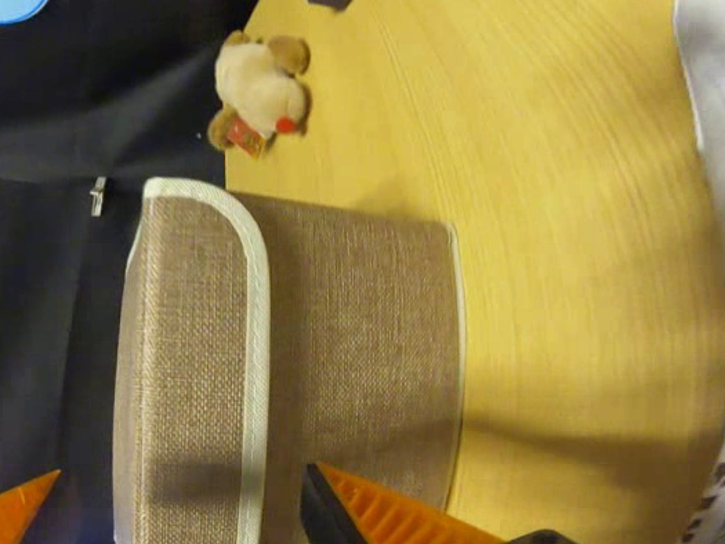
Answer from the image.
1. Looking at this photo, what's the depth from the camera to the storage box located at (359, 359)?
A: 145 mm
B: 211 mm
B
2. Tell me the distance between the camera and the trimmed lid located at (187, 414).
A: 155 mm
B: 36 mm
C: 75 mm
A
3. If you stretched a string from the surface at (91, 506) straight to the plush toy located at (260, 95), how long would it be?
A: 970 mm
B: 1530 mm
A
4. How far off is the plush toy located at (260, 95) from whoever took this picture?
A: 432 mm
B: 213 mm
A
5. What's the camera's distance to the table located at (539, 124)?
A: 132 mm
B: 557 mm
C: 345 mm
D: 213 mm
D
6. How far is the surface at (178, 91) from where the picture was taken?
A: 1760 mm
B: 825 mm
B
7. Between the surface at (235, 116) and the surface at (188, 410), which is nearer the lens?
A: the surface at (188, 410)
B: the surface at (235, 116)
A
